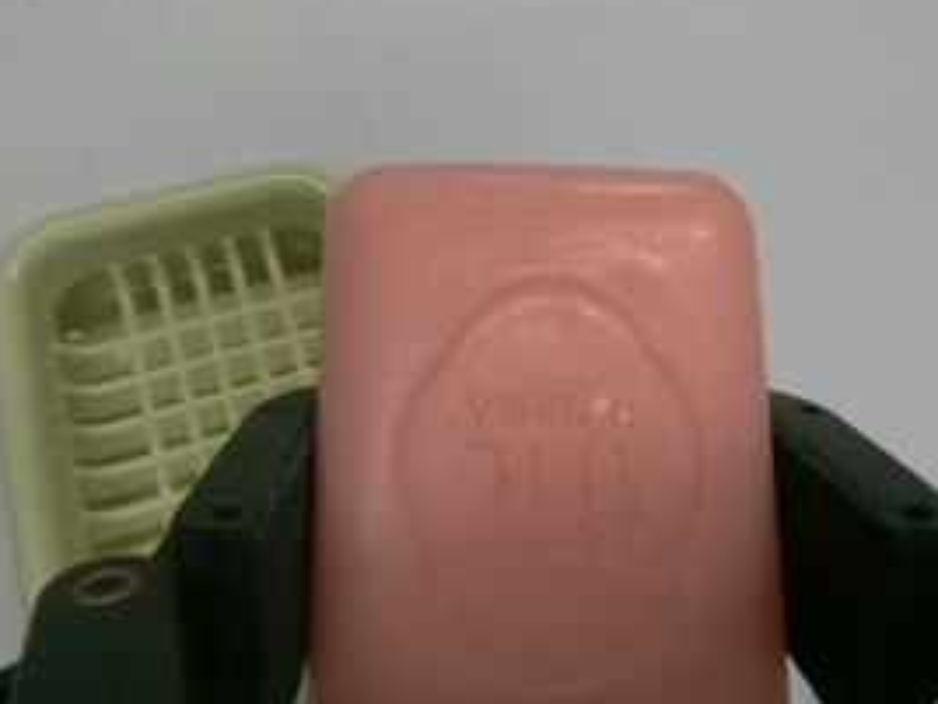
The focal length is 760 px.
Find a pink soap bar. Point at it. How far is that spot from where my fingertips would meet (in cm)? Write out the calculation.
Where the fingertips would meet: at (516, 450), depth ≈ 11.4 cm
Pink soap bar: at (547, 660), depth ≈ 7.6 cm
Ahead = object depth - fingertip depth = 7.6 - 11.4 = -3.8 cm
Right of the fingertips ≈ 0.0 cm
Down from the fingertips ≈ 1.9 cm
Total distance = √(ahead² + right² + down²) = √((-3.8)² + 0.0² + 1.9²) = 4.2 cm
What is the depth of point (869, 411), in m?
0.20
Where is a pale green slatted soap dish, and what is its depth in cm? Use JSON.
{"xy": [148, 299], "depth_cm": 17.6}
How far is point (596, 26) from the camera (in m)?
0.23
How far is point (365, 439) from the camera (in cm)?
8.0
